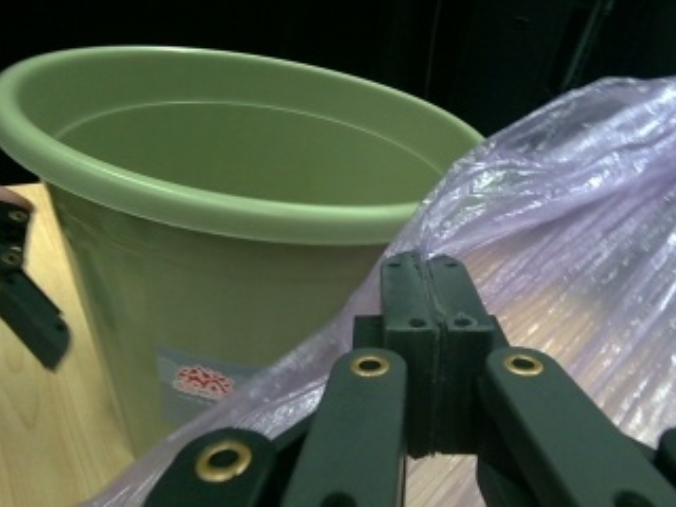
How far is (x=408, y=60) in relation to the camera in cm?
148.7

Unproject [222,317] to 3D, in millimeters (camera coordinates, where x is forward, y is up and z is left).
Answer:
(174, -24, 42)

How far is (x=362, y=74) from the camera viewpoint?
1.574 m

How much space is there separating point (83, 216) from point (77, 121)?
0.087m

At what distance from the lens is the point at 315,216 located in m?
0.147

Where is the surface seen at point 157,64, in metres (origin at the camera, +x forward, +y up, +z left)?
(0.269, 0.107, 0.101)

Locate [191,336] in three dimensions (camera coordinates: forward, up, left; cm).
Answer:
(18.1, -3.2, 5.5)

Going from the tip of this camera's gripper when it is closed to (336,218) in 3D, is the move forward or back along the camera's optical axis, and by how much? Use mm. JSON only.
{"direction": "forward", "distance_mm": 38}

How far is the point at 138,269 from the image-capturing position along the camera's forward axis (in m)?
0.169

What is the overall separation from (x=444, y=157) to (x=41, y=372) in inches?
11.42

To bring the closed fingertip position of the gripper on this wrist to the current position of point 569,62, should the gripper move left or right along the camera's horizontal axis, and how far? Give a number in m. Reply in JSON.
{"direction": "right", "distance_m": 0.895}

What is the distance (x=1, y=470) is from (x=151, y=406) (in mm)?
111

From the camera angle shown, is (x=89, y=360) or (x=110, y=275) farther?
(x=89, y=360)

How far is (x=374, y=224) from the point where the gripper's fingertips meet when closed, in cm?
4.4

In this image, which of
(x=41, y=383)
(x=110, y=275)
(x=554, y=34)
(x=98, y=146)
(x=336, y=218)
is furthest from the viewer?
(x=554, y=34)

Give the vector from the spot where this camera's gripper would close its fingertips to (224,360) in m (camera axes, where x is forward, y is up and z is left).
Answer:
(0.074, -0.036, 0.063)

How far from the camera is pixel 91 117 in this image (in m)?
0.240

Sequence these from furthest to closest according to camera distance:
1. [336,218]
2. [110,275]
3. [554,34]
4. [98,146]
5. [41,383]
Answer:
1. [554,34]
2. [41,383]
3. [98,146]
4. [110,275]
5. [336,218]

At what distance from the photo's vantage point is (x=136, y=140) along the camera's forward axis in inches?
10.72

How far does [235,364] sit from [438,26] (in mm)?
1502

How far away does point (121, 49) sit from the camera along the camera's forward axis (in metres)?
0.250

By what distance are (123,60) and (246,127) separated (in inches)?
3.36

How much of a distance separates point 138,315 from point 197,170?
151 mm

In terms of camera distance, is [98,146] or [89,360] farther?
[89,360]

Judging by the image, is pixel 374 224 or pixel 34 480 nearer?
pixel 374 224

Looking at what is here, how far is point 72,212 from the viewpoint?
17.1 centimetres

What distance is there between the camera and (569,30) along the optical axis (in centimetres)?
146.7
